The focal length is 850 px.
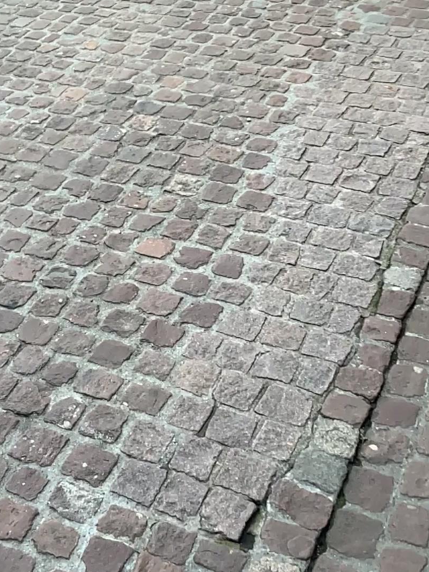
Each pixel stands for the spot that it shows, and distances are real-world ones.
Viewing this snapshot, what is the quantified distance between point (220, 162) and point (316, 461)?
1.26 metres

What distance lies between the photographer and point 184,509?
172 cm

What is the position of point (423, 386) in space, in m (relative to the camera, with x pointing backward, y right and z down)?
(-1.97, 0.47, 0.22)

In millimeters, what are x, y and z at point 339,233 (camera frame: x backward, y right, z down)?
(-2456, 359, -150)

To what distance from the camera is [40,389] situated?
1987 millimetres

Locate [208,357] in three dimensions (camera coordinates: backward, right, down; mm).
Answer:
(-2065, -16, 173)

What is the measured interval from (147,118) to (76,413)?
4.72 ft

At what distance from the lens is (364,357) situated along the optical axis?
2058mm

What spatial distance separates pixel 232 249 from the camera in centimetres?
241

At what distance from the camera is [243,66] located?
3.36m

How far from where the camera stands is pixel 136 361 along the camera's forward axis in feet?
6.74

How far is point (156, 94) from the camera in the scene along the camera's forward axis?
3.20m

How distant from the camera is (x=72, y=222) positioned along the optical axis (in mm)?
2549

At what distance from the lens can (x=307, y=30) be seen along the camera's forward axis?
3.62 meters

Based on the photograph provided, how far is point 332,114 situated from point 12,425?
168 cm
